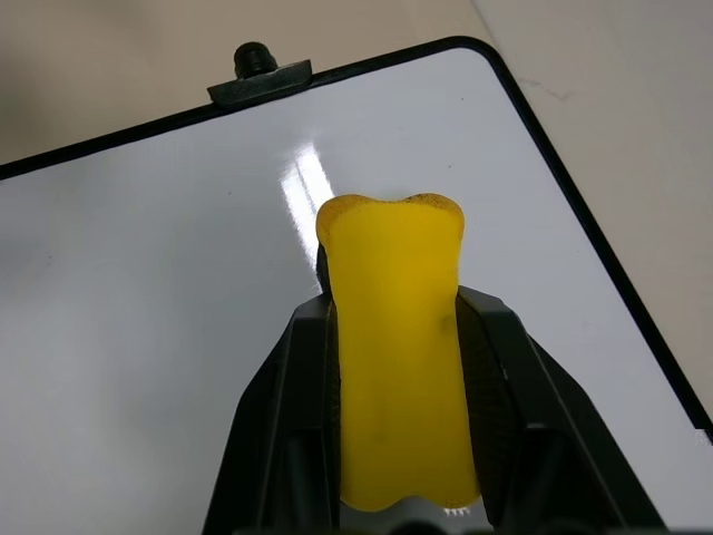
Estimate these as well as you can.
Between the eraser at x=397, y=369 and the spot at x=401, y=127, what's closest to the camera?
the eraser at x=397, y=369
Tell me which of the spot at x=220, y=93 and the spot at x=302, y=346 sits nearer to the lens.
The spot at x=302, y=346 is nearer the lens.
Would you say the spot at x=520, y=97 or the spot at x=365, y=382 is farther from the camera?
The spot at x=520, y=97 sits farther back.
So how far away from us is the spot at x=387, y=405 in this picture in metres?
It's 0.086 m away.
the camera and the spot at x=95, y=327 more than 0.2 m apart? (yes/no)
no
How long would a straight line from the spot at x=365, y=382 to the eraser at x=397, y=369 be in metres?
approx 0.007 m
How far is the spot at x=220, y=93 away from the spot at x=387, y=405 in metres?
Close to 0.109 m.
